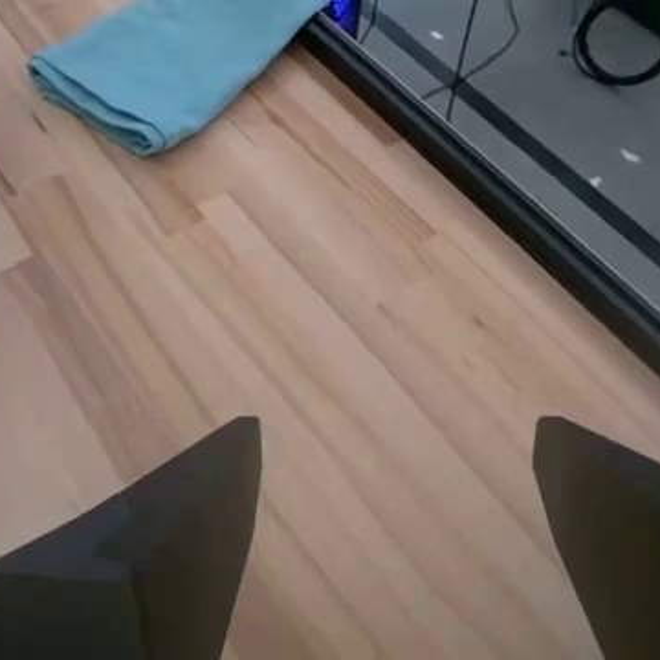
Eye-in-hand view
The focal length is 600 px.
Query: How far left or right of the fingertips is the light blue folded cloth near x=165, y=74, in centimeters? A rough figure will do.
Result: left: 14
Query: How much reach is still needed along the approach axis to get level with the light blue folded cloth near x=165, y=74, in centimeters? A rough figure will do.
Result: 35
